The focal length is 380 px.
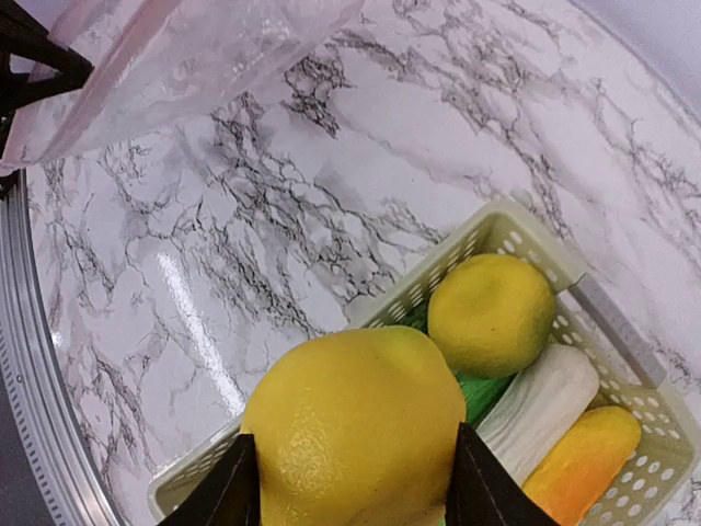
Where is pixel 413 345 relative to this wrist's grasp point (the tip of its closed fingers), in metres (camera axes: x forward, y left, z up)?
(0.003, -0.018, 0.029)

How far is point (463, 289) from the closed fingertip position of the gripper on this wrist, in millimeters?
127

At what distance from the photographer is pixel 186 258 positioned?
1.046ft

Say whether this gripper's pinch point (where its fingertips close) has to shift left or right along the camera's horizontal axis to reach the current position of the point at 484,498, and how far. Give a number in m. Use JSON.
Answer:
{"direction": "right", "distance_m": 0.029}

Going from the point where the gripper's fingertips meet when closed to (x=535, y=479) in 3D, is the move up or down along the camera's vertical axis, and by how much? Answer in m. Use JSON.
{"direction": "down", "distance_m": 0.080}

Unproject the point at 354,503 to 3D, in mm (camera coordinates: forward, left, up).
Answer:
(70, -3, -52)

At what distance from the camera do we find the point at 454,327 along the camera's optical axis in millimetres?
187

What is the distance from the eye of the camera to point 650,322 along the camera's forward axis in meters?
0.224

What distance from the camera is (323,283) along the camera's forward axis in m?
0.287

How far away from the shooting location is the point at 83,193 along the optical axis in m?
0.375

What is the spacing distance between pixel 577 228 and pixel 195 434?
0.352 metres

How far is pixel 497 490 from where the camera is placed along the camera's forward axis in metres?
0.063

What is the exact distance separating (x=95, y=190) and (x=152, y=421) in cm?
26.6

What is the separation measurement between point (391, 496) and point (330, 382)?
30 millimetres

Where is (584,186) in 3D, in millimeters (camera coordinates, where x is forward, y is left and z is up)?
(260, -197, 59)

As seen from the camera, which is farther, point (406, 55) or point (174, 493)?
point (406, 55)

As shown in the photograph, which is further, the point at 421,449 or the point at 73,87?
the point at 73,87

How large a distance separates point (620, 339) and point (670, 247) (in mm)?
154

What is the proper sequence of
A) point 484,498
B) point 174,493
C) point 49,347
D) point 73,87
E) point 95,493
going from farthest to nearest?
point 49,347, point 95,493, point 174,493, point 73,87, point 484,498

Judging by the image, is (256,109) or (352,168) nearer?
(352,168)

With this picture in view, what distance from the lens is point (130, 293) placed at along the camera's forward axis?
1.066 feet

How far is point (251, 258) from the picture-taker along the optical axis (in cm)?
30.5

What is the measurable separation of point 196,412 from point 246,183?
0.665 ft

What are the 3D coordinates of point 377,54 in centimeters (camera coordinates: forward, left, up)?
(32.8, -3.4, 19.9)

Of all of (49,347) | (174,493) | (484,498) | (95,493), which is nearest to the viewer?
(484,498)

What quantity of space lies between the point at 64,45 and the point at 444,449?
0.861ft

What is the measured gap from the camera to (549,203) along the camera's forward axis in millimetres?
263
